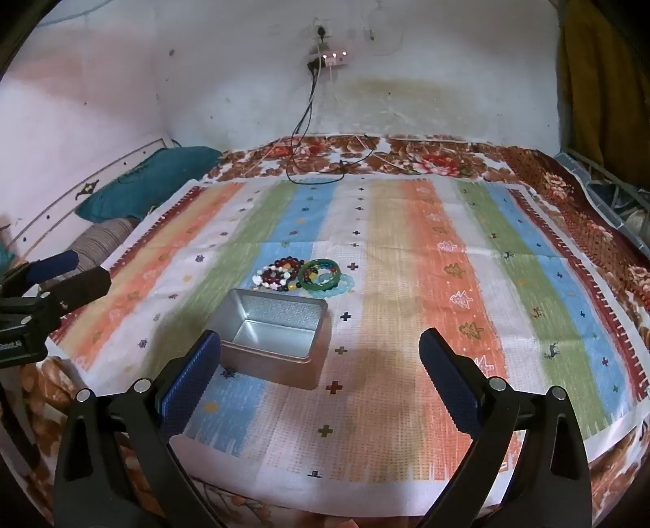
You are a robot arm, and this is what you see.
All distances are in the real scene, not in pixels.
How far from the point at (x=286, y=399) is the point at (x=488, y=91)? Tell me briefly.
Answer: It comes to 1.280 m.
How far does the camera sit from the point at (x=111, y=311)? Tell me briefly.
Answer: About 0.392 m.
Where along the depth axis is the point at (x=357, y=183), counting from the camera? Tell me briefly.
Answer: Around 0.754 m.
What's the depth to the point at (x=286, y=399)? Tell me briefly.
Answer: That's 0.267 m.
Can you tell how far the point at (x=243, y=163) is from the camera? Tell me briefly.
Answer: Close to 1.006 m.
